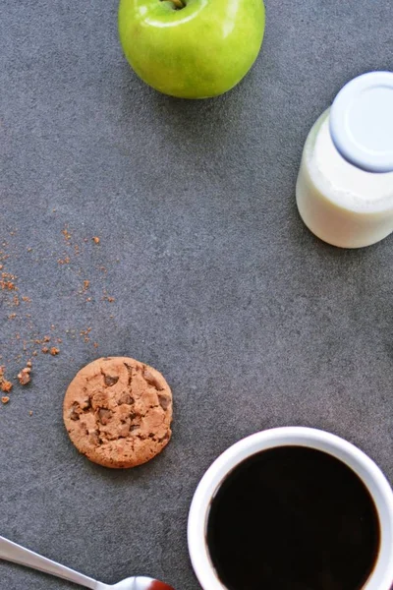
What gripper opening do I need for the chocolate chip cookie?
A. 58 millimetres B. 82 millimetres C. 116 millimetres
A.
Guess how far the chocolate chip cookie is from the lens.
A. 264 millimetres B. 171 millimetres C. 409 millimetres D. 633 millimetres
D.
